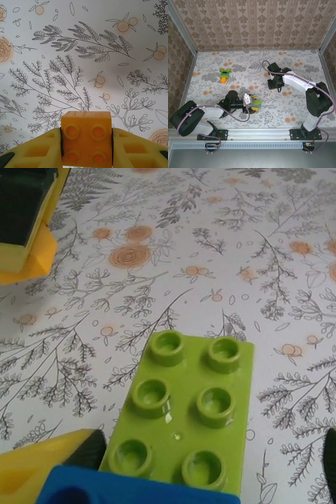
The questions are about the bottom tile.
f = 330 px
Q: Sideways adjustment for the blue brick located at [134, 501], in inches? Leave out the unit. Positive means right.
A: -0.6
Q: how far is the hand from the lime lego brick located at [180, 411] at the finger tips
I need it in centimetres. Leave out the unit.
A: 1.8
